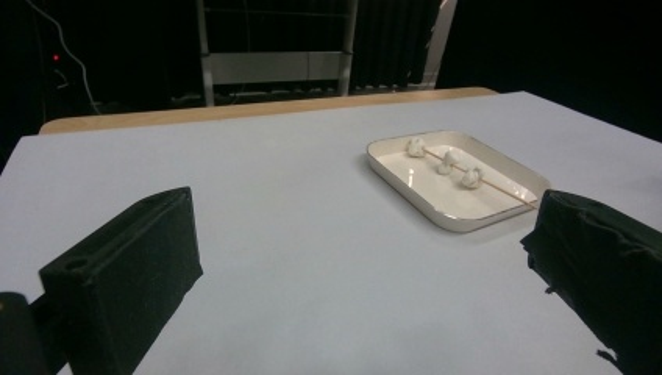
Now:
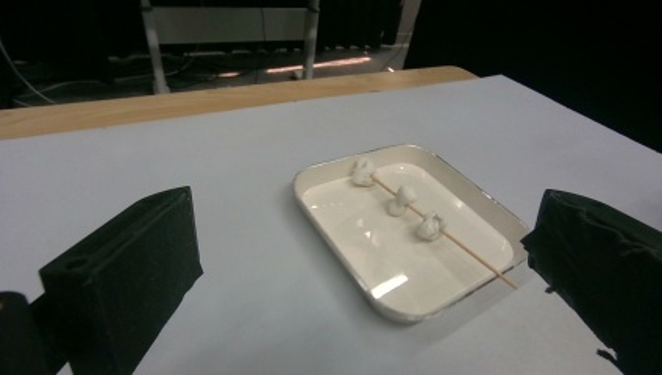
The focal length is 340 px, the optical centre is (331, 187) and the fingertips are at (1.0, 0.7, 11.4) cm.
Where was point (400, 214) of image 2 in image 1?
[447, 173]
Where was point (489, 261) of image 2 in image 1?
[519, 196]
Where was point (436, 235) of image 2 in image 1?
[476, 182]
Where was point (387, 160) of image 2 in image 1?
[433, 142]
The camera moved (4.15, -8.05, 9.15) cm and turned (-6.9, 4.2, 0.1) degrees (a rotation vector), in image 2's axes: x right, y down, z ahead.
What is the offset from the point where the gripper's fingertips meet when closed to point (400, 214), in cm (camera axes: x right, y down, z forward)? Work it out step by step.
Same point in image 1: (447, 173)
Lens distortion: small
Corrected for the turn = (447, 173) rotated by (6.9, -4.2, -0.1) degrees = (421, 132)
Disparity in y = 132 - 214 = -82 px
Pixels from centre = 132 - 187 = -55 px
Depth = (focal length * move down - pixels from centre * move ahead) / disparity = (340 * (-8.05) - (-55) * 9.15) / (-82) = (-2737 - (-503.25)) / (-82) = -2233.75 / (-82) = 27.2 cm
Right of the camera = (x - centre x) * depth / focal length = (400 - 331) * 27.2 / 340 = 5.5 cm
Down from the camera = (y - centre y) * depth / focal length = (214 - 187) * 27.2 / 340 = 2.2 cm
From the fingertips = (right, down, depth) - fingertips = (5.5, 2.2, 27.2) - (1.0, 0.7, 11.4) = (4.5, 1.5, 15.8) cm
Would the fingertips close on that exact spot? no
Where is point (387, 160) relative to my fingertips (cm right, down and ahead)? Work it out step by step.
Same point in image 1: (433, 142)
Lens distortion: small
Corrected for the turn = (433, 142) rotated by (6.9, -4.2, -0.1) degrees = (408, 101)
Disparity in y = 101 - 160 = -59 px
Pixels from centre = 101 - 187 = -86 px
Depth = (focal length * move down - pixels from centre * move ahead) / disparity = (340 * (-8.05) - (-86) * 9.15) / (-59) = (-2737 - (-786.9)) / (-59) = -1950.1 / (-59) = 33.1 cm
Right of the camera = (x - centre x) * depth / focal length = (387 - 331) * 33.1 / 340 = 5.5 cm
Down from the camera = (y - centre y) * depth / focal length = (160 - 187) * 33.1 / 340 = -2.6 cm
From the fingertips = (right, down, depth) - fingertips = (5.5, -2.6, 33.1) - (1.0, 0.7, 11.4) = (4.5, -3.3, 21.7) cm
Would the fingertips close on that exact spot? no
